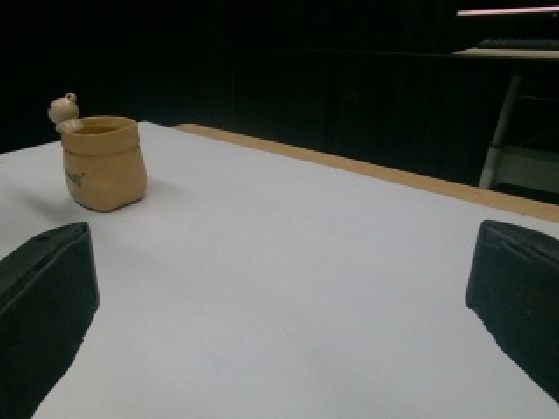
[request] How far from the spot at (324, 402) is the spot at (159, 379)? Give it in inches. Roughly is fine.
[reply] about 3 inches
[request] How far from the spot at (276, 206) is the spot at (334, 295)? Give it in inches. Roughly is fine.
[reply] about 6 inches
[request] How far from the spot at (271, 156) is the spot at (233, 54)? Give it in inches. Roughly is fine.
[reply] about 36 inches
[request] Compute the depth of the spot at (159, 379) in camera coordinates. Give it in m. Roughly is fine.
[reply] about 0.19 metres
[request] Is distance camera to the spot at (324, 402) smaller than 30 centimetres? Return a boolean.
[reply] true
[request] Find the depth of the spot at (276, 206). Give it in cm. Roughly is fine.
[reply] about 38 centimetres
